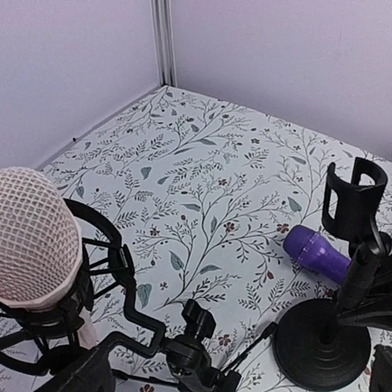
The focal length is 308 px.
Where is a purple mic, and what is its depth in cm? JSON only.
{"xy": [315, 253], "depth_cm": 35.9}
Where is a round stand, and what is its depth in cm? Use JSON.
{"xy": [320, 347], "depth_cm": 30.7}
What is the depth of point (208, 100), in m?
0.667
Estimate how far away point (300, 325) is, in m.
0.325
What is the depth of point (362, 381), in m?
0.292
